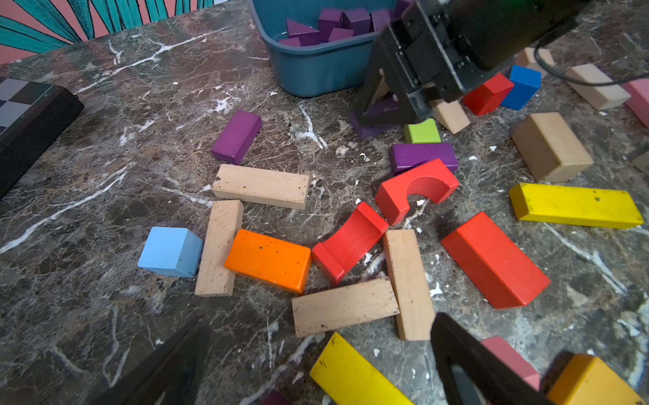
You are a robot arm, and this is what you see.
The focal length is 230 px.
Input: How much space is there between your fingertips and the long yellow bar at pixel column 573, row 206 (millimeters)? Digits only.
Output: 246
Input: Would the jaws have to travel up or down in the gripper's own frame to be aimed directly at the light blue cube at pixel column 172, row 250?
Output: down
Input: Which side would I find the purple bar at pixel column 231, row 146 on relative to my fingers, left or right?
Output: left
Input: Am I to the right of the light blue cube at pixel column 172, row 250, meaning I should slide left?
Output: Yes
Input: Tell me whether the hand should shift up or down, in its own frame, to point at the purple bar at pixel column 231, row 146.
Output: up
